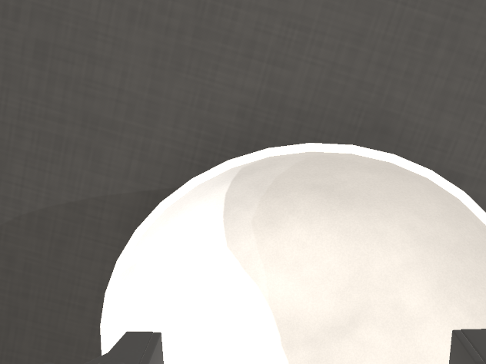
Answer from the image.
The approach depth from the fingertips to the bowl seen at [317, 264] is about 3 in.
The side of the gripper that the bowl seen at [317, 264] is on is the right.
